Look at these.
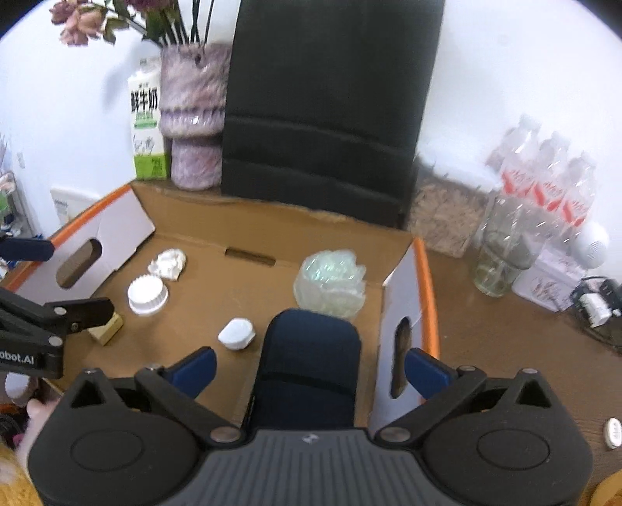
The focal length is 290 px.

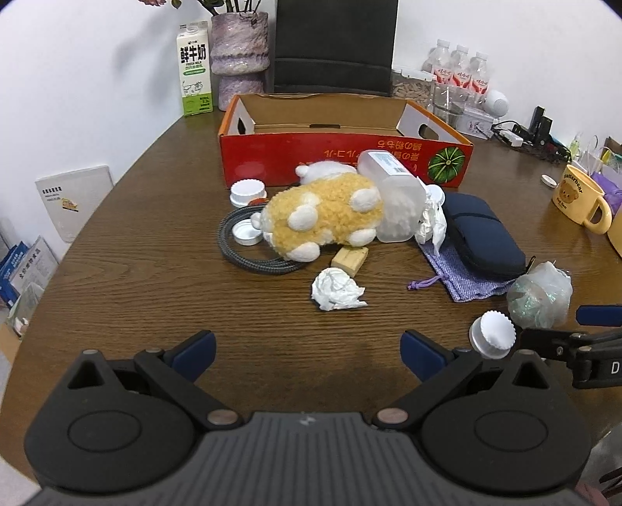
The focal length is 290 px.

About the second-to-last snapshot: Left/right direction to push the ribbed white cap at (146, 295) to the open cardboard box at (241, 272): right.
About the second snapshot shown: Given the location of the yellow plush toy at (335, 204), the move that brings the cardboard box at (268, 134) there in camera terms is 0.06 m to the right, 0.09 m down and 0.07 m back.
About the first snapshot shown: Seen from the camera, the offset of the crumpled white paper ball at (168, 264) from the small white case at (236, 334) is 0.08 m to the left, 0.06 m up and 0.04 m forward.
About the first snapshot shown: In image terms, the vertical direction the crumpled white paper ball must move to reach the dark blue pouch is down.
